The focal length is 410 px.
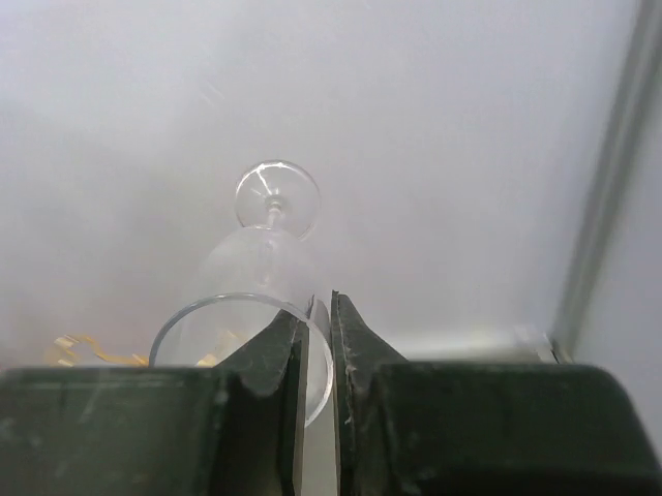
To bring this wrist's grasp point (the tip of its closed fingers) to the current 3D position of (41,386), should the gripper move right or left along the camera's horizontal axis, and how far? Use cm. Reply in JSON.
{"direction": "left", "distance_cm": 2.1}

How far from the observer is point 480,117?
454 mm

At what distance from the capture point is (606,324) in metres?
0.539

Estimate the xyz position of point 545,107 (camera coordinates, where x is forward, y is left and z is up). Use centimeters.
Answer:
(44.5, -24.3, 16.0)

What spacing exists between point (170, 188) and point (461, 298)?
0.452 m

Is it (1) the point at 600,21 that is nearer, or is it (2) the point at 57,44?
(1) the point at 600,21

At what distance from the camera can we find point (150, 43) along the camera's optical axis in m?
0.427

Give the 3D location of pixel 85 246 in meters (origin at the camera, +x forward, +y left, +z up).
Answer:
(0.596, 0.355, 0.009)

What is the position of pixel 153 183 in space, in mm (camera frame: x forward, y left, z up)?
(528, 224, 90)

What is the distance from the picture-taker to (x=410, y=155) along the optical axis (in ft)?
1.597

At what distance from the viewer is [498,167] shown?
49.1 cm

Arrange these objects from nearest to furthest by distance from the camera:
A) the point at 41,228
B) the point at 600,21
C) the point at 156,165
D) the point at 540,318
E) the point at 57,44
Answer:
the point at 600,21 < the point at 57,44 < the point at 156,165 < the point at 41,228 < the point at 540,318

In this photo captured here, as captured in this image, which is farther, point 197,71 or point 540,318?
point 540,318

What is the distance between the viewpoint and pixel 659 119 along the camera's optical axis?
1.305ft

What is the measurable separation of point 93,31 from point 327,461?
1.972 feet

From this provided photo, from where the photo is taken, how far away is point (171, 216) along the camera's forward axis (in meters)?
0.559

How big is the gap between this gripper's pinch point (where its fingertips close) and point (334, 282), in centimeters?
46.8

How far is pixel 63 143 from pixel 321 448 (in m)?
0.536

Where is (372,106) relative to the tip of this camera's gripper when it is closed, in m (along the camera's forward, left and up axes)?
(0.304, -0.055, 0.181)

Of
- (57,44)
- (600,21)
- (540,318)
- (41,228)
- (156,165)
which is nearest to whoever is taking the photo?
(600,21)

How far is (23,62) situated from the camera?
0.444 meters

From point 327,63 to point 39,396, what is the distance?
450 mm

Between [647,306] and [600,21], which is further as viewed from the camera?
[647,306]

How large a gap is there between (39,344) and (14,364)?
9.7 centimetres

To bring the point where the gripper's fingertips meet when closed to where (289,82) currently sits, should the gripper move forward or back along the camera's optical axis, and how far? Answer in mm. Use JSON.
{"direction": "forward", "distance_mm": 293}

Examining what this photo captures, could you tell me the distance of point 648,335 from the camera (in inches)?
17.95

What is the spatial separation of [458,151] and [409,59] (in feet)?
0.405
